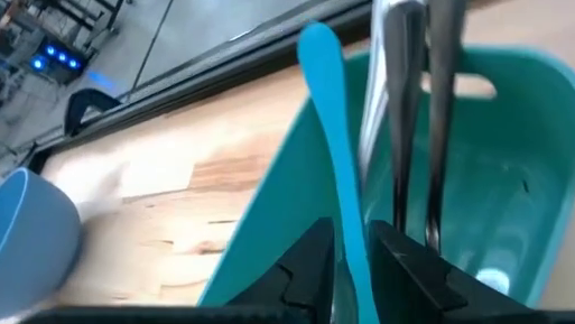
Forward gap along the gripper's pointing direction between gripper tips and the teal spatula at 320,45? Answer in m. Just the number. 0.065
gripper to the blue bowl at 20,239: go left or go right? left
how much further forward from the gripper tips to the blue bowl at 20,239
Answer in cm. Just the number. 16.9
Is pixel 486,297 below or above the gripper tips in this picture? below
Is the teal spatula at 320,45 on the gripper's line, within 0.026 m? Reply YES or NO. NO
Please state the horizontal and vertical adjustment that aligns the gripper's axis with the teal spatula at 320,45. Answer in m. left by 0.010 / up by 0.052
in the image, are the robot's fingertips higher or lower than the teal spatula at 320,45 lower
